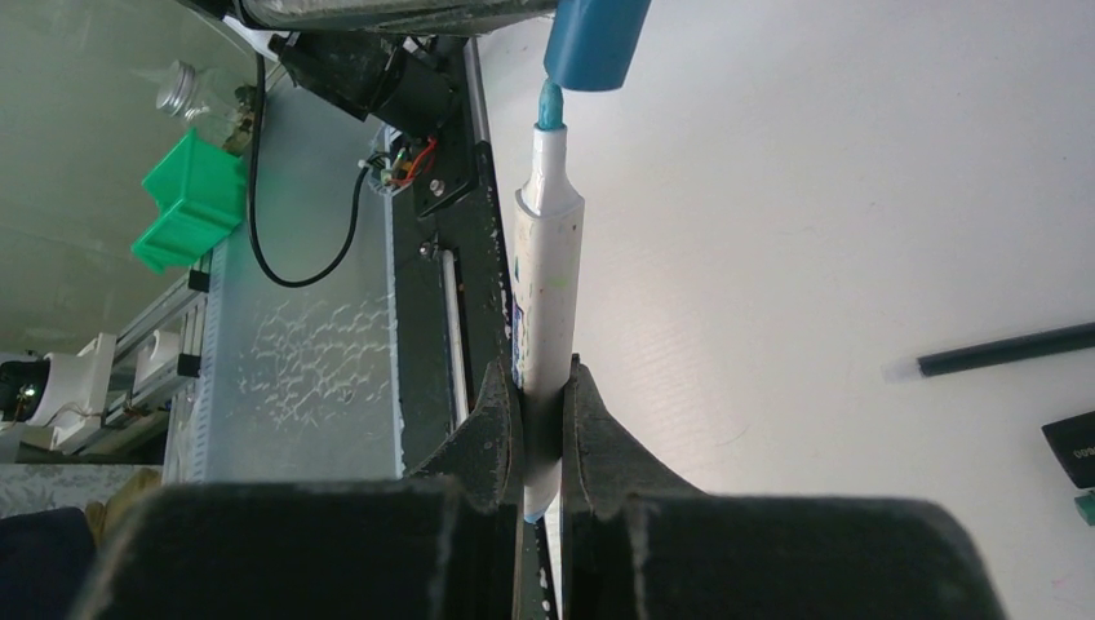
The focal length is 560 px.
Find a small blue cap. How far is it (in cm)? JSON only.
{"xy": [598, 25], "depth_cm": 7.4}
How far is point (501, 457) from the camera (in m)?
0.09
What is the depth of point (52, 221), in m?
2.04
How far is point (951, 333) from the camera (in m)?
0.24
